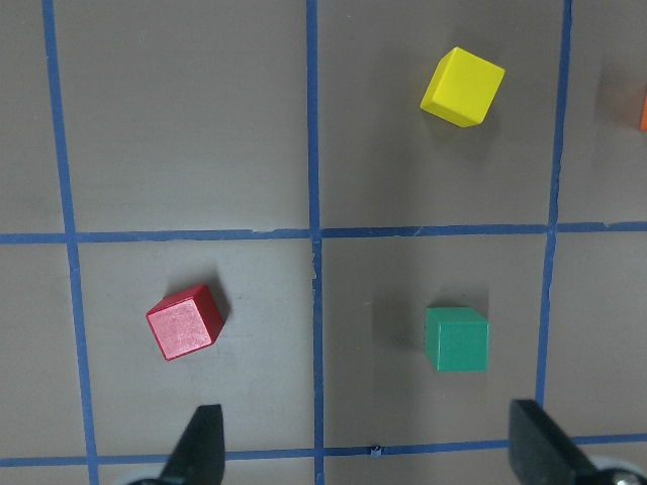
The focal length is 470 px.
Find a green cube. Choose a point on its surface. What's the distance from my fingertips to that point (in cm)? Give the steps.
Where the fingertips would meet: at (362, 411), depth ~ 16.0 cm
Green cube: at (457, 332), depth ~ 44.2 cm
Forward = object depth - fingertip depth = 44.2 - 16.0 = 28.2 cm
Right of the fingertips ~ 11.0 cm
Down from the fingertips ~ 2.8 cm
Total distance = sqrt(forward**2 + right**2 + down**2) = sqrt(28.2**2 + 11.0**2 + 2.8**2) = 30.4 cm
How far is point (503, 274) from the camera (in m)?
0.49
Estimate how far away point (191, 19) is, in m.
0.43
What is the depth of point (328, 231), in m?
0.47
